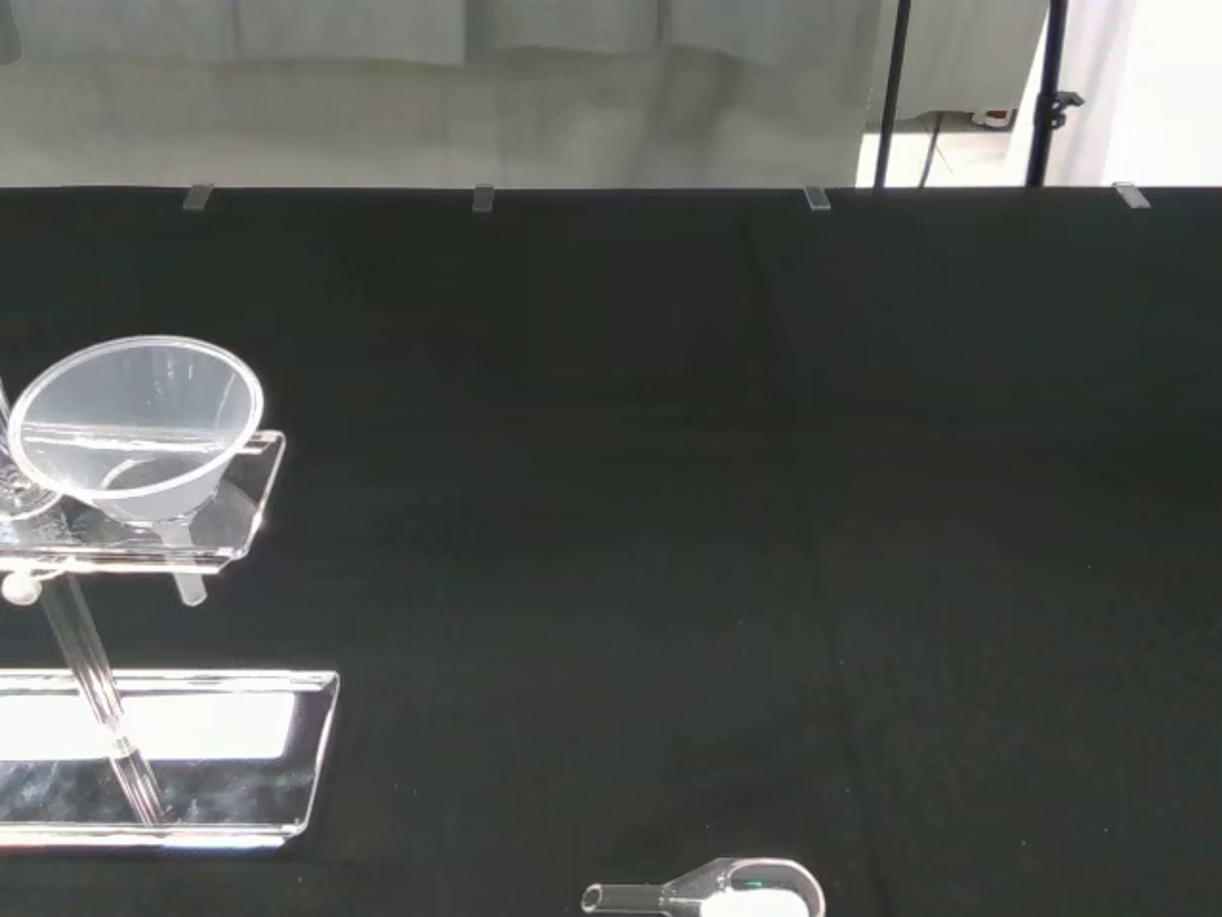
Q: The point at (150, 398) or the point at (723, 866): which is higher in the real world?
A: It's the point at (150, 398).
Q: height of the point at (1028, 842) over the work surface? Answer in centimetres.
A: Its height is 0.0 cm.
